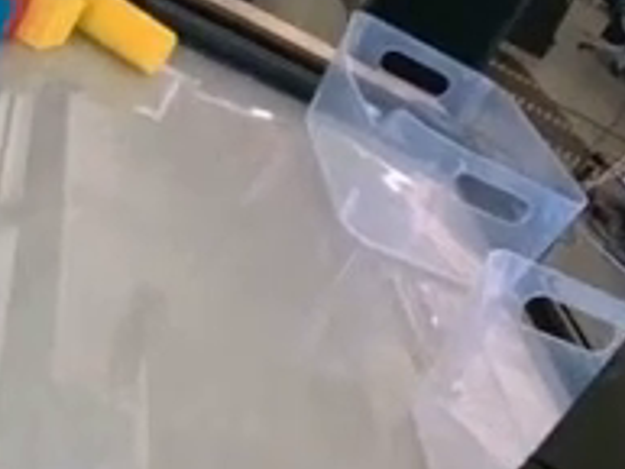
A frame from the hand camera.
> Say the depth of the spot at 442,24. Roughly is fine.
363 cm.
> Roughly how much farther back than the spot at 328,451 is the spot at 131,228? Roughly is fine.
8 cm.
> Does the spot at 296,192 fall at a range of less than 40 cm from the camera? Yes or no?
No.
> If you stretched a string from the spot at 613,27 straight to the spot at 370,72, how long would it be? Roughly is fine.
425 cm.
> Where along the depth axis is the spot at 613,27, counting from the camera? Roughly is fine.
469 cm.
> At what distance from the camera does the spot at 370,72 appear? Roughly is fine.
76 cm.
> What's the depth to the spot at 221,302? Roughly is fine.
49 cm.
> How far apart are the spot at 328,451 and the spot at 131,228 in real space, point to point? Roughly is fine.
15 cm.
